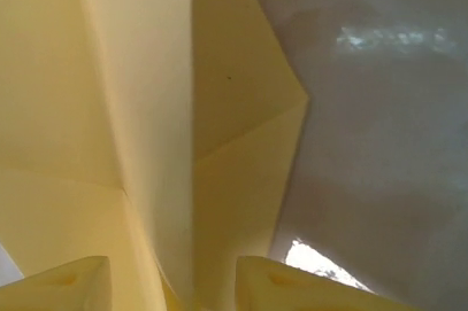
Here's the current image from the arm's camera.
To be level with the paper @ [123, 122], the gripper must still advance 4 centimetres.
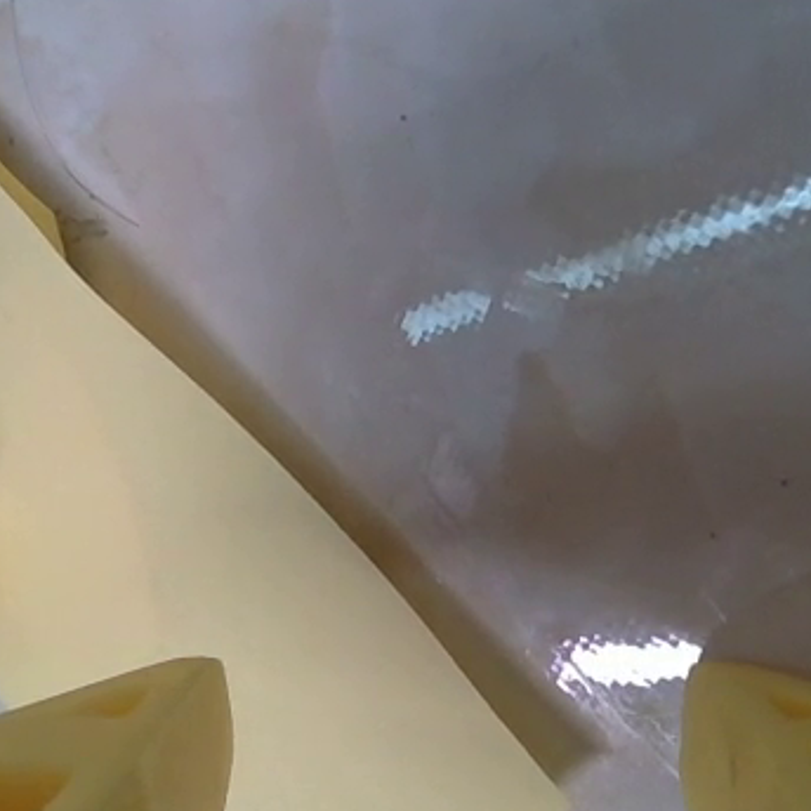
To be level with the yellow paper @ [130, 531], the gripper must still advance 4 centimetres.
